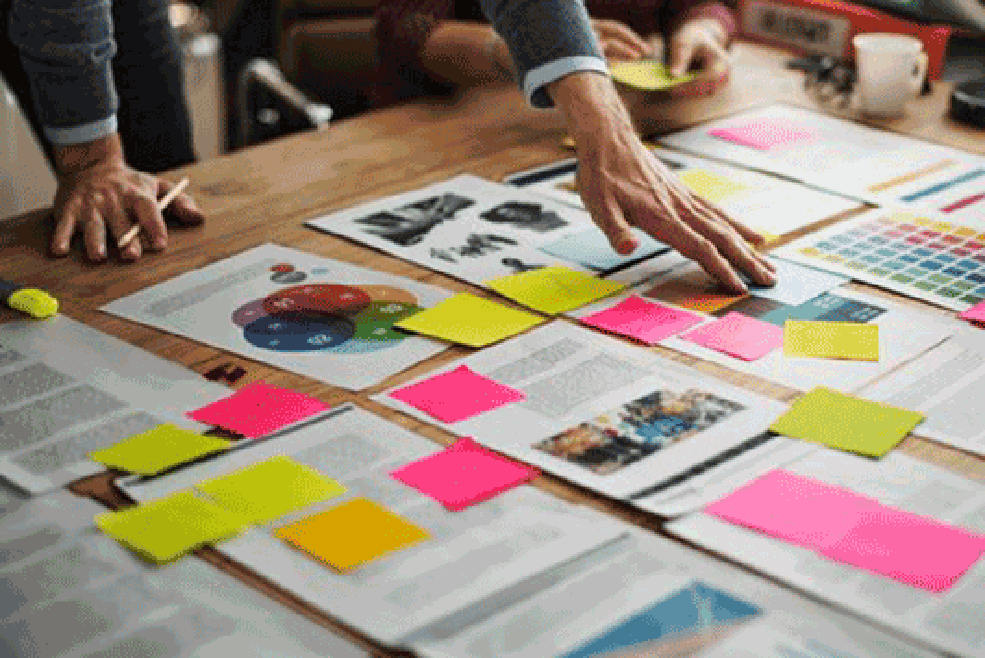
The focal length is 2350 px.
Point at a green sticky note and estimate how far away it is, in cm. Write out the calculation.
Position in the image: (469, 321)
Edges: (395, 323), (543, 319)
Size in the image = √((543 − 395)² + (323 − 319)²) = 148 px
Actual size ≈ 9.8 cm
Distance = focal length × actual size ÷ size in the image = 2350 × 9.8 ÷ 148 = 155.6 cm
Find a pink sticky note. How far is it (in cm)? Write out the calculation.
Position in the image: (910, 549)
Edges: (821, 551), (982, 555)
Size in the image = √((982 − 821)² + (555 − 551)²) = 161 px
Actual size ≈ 8.8 cm
Distance = focal length × actual size ÷ size in the image = 2350 × 8.8 ÷ 161 = 128.4 cm
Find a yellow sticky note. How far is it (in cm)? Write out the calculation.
Position in the image: (352, 534)
Edges: (278, 536), (426, 531)
Size in the image = √((426 − 278)² + (536 − 531)²) = 148 px
Actual size ≈ 8.2 cm
Distance = focal length × actual size ÷ size in the image = 2350 × 8.2 ÷ 148 = 130.2 cm
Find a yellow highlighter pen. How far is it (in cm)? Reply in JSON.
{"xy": [13, 295], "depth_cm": 157.8}
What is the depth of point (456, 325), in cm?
154.8
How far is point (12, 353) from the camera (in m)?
1.507
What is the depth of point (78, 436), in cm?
140.2
